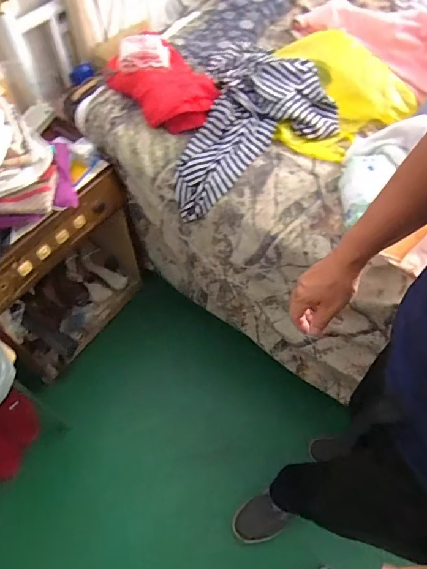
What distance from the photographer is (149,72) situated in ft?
3.34

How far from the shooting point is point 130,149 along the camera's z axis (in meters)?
1.01

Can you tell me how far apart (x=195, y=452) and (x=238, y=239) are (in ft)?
2.43

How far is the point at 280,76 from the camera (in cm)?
101.8

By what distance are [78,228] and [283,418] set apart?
0.89 metres

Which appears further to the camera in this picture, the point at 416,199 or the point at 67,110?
the point at 67,110

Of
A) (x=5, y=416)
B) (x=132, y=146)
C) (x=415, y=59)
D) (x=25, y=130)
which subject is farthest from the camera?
(x=5, y=416)

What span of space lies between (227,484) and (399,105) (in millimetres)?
1143

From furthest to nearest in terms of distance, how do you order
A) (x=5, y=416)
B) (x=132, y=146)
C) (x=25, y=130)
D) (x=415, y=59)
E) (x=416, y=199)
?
(x=5, y=416)
(x=415, y=59)
(x=132, y=146)
(x=25, y=130)
(x=416, y=199)

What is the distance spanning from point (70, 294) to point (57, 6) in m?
0.88

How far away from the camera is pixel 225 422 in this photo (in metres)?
1.39

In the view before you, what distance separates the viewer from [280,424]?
1.38m

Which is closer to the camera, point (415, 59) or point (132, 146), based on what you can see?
point (132, 146)

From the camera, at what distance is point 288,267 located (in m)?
0.97

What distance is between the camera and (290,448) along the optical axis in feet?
4.38

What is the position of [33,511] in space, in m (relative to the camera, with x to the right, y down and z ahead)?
(-0.525, 0.660, 1.186)

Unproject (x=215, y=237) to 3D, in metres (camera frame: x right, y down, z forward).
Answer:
(0.004, -0.115, 1.009)

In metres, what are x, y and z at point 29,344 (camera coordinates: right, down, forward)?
(-0.585, 0.191, 1.288)

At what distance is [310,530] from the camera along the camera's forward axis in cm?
120.9

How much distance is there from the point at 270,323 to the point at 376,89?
0.64 m

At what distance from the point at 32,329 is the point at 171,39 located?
1017 millimetres

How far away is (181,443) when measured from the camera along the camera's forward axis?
4.417ft

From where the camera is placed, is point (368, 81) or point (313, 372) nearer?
point (368, 81)
